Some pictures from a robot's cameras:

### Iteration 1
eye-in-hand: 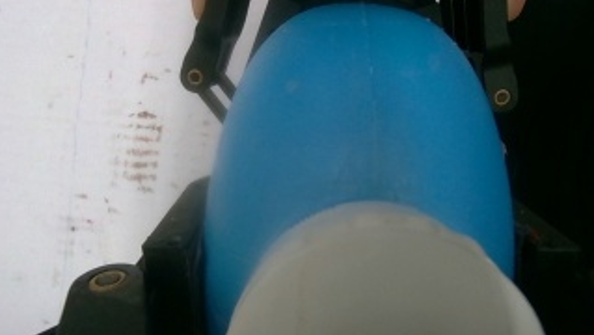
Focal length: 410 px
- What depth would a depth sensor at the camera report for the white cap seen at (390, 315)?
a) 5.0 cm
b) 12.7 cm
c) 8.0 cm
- a
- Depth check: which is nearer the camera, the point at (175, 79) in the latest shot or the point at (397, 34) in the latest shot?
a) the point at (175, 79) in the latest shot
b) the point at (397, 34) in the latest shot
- b

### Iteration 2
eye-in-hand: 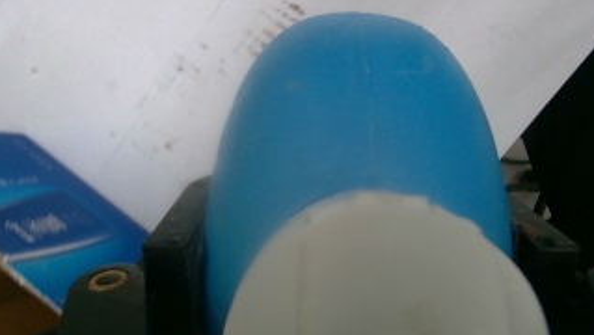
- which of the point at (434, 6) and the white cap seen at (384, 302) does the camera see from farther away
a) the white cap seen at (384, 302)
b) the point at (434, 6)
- b

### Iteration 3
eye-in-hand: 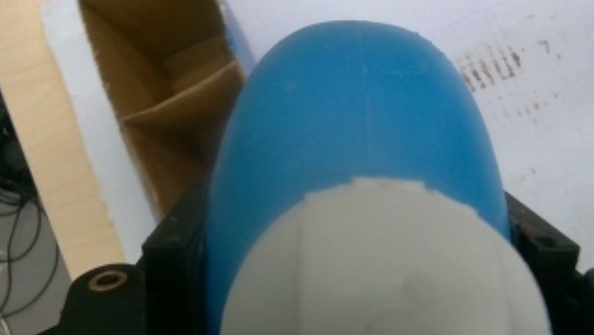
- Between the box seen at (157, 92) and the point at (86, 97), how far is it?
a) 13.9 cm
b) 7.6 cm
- a
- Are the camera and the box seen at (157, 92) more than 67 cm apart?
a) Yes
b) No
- b
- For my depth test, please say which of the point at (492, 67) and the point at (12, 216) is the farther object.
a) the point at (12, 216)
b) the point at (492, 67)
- a
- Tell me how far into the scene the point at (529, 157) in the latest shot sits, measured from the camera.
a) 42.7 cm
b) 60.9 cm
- a
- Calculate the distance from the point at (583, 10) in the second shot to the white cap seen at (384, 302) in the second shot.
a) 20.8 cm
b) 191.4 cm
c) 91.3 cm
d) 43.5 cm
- d

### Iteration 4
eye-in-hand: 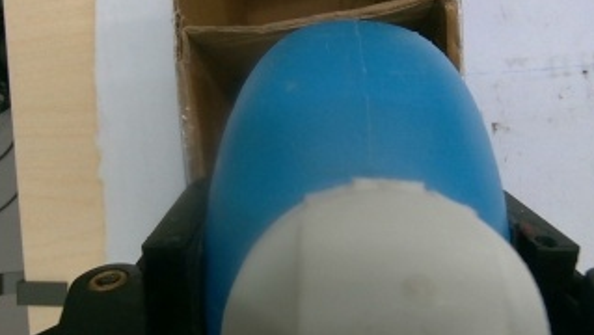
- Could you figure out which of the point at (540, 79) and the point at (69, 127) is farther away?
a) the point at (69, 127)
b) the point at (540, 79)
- a

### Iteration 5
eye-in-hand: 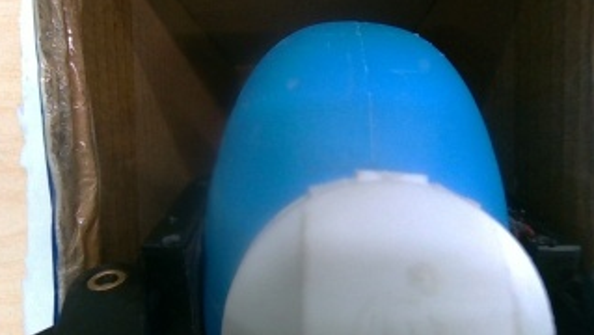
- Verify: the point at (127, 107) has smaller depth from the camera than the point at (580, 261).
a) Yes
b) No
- b
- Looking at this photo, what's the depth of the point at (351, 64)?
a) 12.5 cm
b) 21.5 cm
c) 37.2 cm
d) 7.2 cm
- d
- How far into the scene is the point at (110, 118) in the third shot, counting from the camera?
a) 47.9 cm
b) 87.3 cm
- a
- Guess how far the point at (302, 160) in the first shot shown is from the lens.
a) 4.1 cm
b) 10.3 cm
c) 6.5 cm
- c
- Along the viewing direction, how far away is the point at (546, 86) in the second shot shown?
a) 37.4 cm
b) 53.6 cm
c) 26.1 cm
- a
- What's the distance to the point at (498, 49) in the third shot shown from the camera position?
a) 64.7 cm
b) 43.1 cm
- b
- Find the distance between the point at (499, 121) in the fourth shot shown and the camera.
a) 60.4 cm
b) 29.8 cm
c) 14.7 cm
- b
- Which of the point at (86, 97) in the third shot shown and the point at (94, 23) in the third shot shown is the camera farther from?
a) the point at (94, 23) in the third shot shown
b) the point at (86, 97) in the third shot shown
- b
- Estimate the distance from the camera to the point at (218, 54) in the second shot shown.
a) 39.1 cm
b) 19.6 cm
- a
